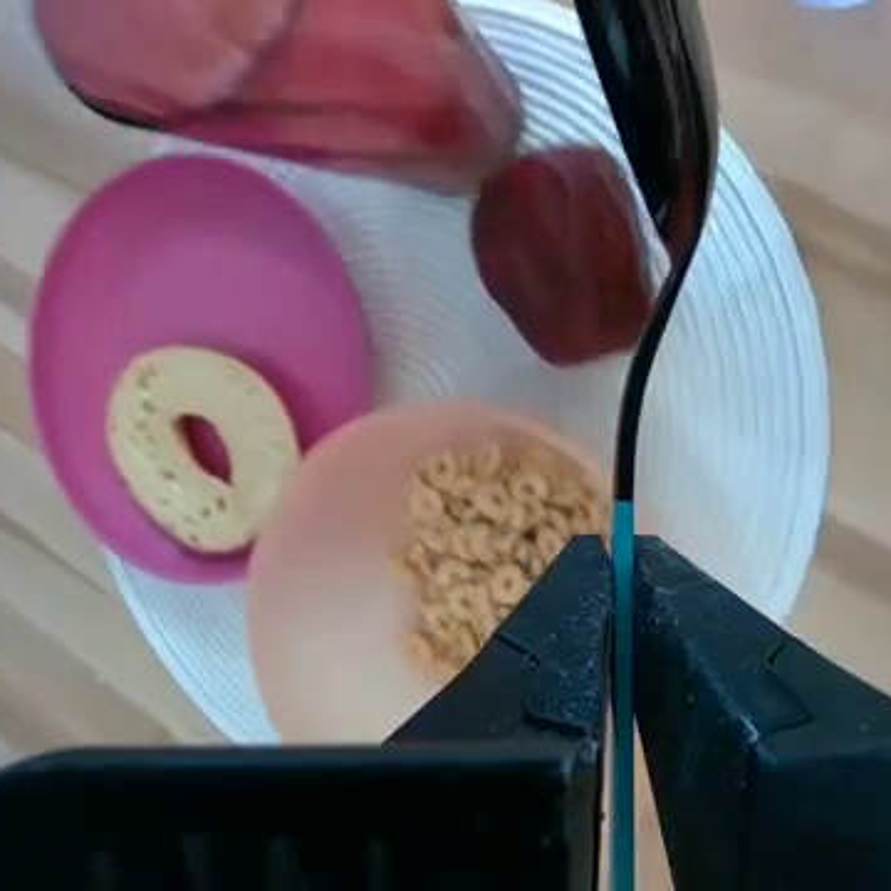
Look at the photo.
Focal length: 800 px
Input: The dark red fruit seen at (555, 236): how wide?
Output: ~5.7 centimeters
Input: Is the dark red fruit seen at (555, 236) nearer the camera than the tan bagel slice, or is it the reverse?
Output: The dark red fruit
